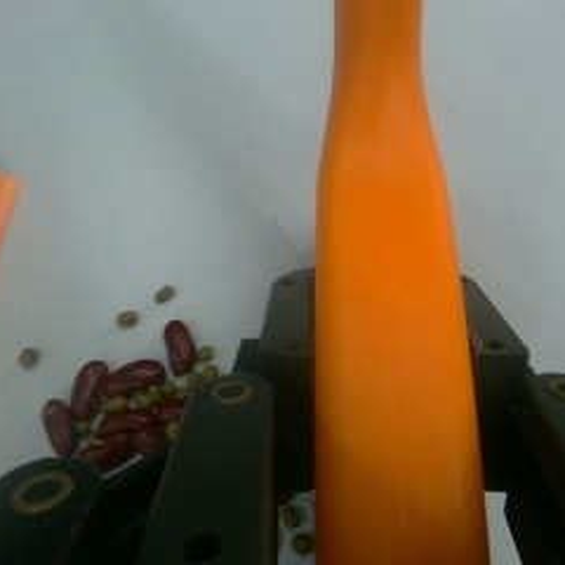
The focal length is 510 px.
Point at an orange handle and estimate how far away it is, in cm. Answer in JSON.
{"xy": [399, 486], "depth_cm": 6.7}
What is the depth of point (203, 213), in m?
0.16
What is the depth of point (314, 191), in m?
0.16
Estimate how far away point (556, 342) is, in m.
0.15
